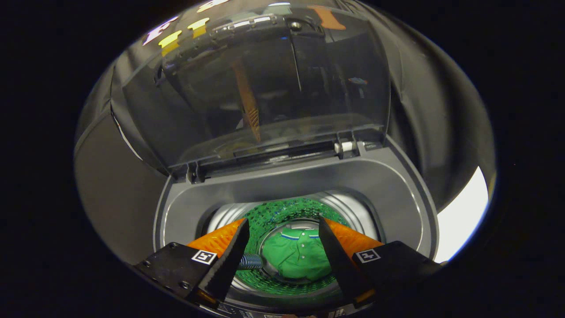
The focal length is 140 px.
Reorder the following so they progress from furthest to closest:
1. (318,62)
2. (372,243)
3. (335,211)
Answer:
(335,211) > (318,62) > (372,243)

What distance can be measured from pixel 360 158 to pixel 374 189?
55mm

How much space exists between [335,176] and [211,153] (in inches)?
7.12

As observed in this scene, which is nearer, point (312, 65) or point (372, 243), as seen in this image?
point (372, 243)

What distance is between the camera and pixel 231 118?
6.23 inches

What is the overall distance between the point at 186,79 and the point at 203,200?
0.21 metres

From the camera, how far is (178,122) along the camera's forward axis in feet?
0.49

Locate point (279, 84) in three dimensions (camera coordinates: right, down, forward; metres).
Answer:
(-0.007, -0.100, 0.133)

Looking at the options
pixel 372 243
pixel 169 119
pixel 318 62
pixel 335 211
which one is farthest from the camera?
pixel 335 211

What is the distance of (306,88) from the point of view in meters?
0.14

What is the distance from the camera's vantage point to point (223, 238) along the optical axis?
9.6cm

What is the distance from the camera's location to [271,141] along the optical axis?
189 millimetres

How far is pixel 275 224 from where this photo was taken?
206mm

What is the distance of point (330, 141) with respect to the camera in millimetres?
192

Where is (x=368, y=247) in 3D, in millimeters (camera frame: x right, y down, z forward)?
(61, 70, 77)

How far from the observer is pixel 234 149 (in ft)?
0.63

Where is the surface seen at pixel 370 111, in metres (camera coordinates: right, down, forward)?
(0.113, -0.081, 0.157)

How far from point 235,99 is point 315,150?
0.431 ft

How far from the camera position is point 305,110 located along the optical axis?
0.523ft

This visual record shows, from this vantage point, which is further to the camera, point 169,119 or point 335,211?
point 335,211

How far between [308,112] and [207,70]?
13.5 centimetres

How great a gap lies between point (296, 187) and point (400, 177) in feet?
0.47

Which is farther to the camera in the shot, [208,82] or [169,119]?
[169,119]
